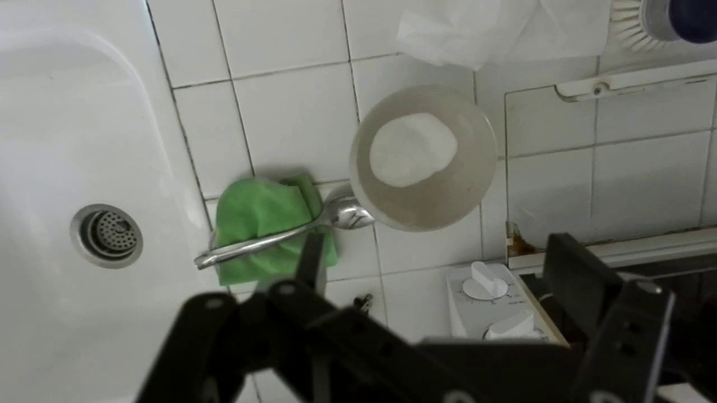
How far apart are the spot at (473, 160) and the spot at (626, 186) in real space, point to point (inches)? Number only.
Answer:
7.1
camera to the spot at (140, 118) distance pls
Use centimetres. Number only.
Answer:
57.4
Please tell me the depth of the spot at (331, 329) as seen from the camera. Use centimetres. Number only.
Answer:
9.1
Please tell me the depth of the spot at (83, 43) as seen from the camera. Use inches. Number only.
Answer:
15.1
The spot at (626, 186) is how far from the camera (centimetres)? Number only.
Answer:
42.0
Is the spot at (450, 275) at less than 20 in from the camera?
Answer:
Yes
